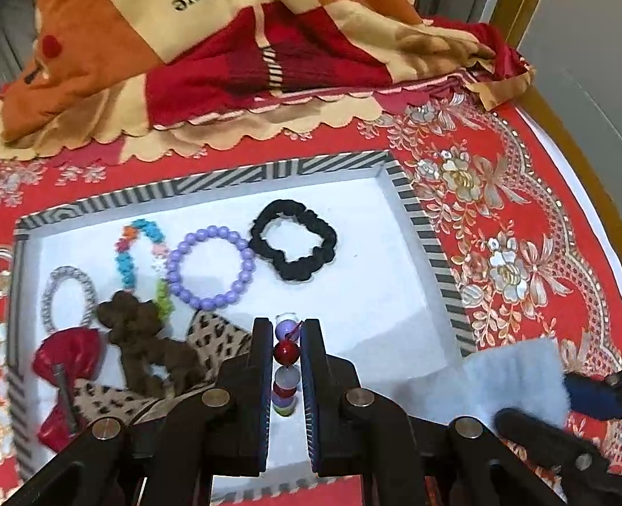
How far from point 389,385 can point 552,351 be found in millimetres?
134

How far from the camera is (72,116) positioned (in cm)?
30.0

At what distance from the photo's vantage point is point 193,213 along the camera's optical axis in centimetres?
28.2

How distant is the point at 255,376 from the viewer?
0.09 metres

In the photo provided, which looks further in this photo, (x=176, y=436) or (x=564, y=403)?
(x=564, y=403)

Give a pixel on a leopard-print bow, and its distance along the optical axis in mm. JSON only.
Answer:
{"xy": [213, 340], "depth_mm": 236}

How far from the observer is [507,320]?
276mm

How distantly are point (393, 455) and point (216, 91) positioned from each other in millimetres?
358

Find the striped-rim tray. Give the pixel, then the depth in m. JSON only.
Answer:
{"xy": [328, 170], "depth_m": 0.295}

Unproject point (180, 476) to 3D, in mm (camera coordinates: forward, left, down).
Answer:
(53, 23, 42)

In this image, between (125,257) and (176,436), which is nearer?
(176,436)

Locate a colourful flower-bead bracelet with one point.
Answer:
(142,256)

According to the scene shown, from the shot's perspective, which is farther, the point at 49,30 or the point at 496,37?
the point at 496,37

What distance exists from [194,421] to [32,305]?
25.4 cm

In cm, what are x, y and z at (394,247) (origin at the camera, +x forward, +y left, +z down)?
(29.1, -7.0, -0.4)

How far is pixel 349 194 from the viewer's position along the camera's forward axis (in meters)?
0.31

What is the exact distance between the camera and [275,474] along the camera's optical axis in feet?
0.67

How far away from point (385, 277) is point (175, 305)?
164mm

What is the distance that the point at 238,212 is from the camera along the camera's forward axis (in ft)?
0.94

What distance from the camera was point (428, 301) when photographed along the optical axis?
0.885ft

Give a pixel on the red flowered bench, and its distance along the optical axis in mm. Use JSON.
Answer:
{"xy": [517, 228], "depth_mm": 321}

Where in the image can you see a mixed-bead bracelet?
(286, 352)

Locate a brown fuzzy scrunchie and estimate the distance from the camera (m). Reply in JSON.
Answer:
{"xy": [144, 337], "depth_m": 0.213}
